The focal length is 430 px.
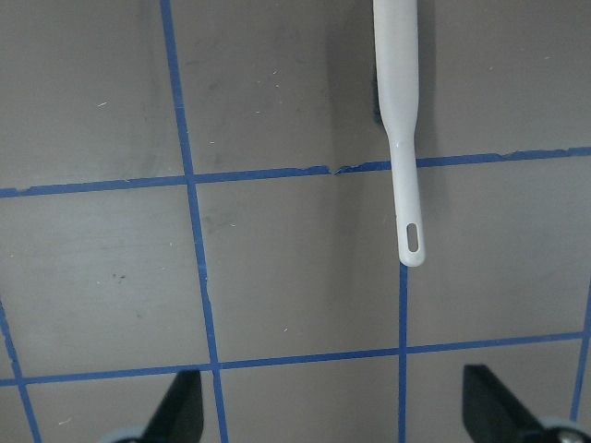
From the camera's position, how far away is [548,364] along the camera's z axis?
1.834 feet

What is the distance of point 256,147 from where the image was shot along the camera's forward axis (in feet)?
1.521

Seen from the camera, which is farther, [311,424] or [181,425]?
[311,424]

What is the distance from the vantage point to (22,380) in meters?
0.536

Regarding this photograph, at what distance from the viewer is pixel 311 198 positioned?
483mm

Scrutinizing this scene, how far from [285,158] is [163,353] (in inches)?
11.29

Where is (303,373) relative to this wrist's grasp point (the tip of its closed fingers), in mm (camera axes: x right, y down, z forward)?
(-4, 135, 388)

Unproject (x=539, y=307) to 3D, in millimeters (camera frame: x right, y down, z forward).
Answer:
(304, 106, 534)

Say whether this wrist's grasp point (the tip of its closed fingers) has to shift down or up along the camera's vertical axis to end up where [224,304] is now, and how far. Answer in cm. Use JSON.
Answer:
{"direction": "down", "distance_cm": 4.0}

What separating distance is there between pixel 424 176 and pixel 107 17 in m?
0.367

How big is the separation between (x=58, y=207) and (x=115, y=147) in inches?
3.80

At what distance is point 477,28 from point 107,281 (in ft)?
1.613

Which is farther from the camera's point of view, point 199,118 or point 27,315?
point 27,315

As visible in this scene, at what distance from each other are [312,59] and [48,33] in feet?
0.866

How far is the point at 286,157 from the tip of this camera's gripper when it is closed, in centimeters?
33.5

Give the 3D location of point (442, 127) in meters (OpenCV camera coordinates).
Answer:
(0.158, -0.103, 0.465)

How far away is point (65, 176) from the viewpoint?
465mm

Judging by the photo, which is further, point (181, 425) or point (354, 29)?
point (354, 29)

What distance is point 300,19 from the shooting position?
429 mm

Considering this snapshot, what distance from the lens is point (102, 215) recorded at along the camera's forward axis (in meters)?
0.479

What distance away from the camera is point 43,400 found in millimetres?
545

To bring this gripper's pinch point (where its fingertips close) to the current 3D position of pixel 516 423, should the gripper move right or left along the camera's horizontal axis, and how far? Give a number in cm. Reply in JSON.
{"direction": "right", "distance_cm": 4.4}

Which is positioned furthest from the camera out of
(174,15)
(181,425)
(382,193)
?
(382,193)

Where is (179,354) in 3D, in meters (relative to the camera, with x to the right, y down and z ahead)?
(-0.146, 0.164, 0.534)

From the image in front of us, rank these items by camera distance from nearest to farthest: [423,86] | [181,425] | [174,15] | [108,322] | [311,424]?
[181,425], [174,15], [423,86], [108,322], [311,424]

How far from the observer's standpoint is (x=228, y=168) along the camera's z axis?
18.47 inches

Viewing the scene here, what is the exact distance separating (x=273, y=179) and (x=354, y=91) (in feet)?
0.415
